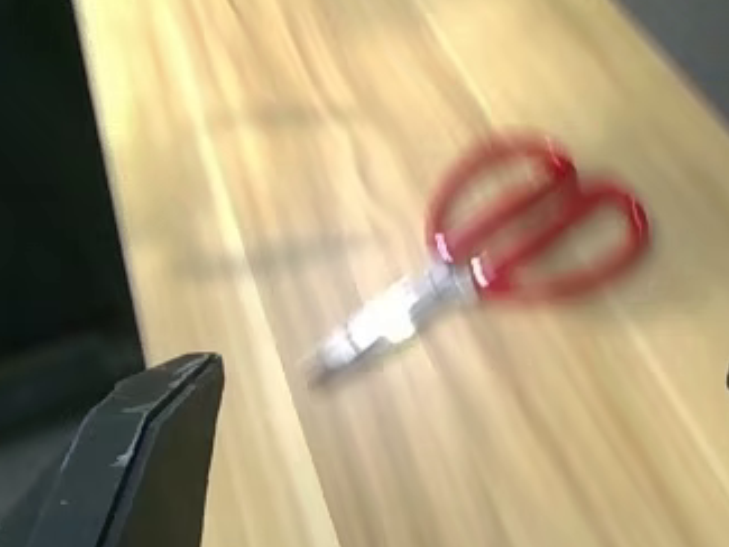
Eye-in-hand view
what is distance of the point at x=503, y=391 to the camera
About 13.6in from the camera.
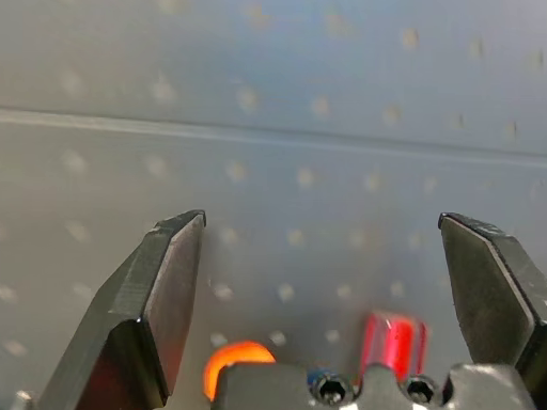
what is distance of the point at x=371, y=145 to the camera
About 5.7in from the camera.
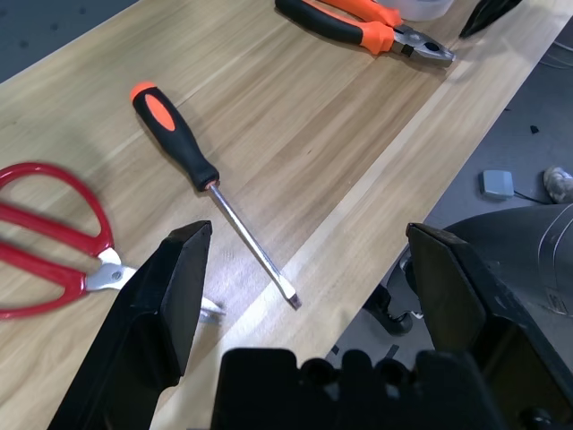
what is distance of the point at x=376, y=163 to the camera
About 10.1in from the camera.
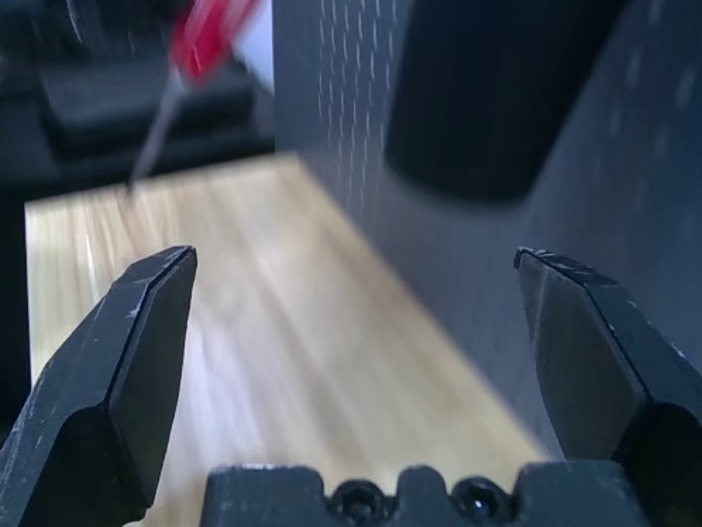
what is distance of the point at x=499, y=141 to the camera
About 7.6in from the camera.
